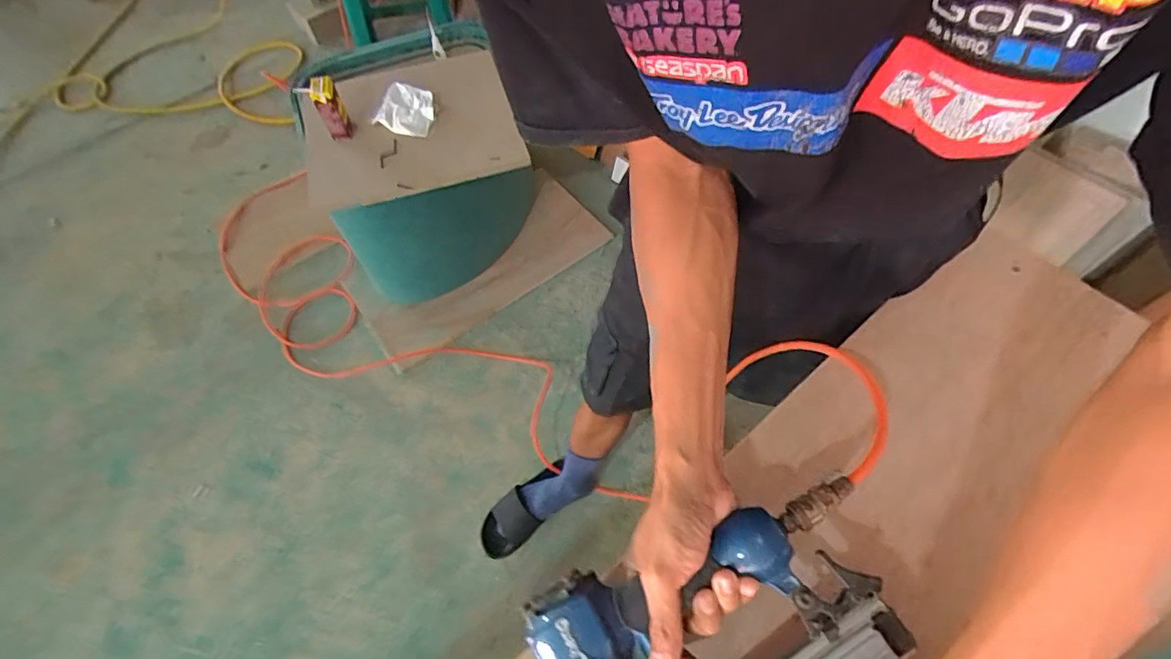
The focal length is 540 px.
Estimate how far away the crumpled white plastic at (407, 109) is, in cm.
125.4
